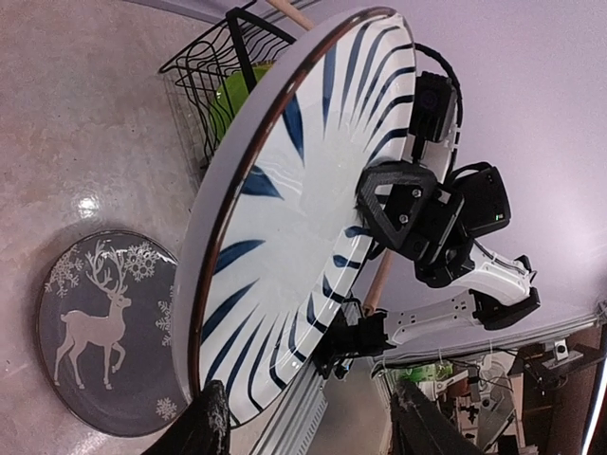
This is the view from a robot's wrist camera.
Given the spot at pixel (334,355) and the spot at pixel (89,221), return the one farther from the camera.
the spot at pixel (334,355)

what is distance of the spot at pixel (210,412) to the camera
7.7 cm

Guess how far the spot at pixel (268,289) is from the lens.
14.6 cm

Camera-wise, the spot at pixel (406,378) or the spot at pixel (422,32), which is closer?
the spot at pixel (422,32)

